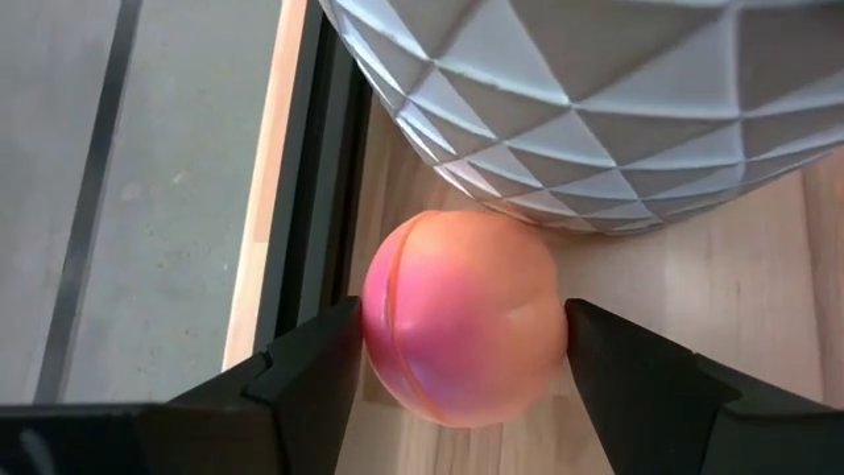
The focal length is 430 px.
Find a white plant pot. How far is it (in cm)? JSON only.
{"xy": [592, 106], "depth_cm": 5.3}
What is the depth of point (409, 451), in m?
0.129
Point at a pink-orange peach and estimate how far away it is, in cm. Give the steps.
Pixel: (460, 316)
Edges: (464, 211), (464, 426)
Size in pixels = 426 − 211 = 215 px
Actual size ≈ 5.1 cm
Depth = focal length × actual size / size in pixels = 430 × 5.1 / 215 = 10.2 cm
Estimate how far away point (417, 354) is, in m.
0.093
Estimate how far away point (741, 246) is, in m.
0.121
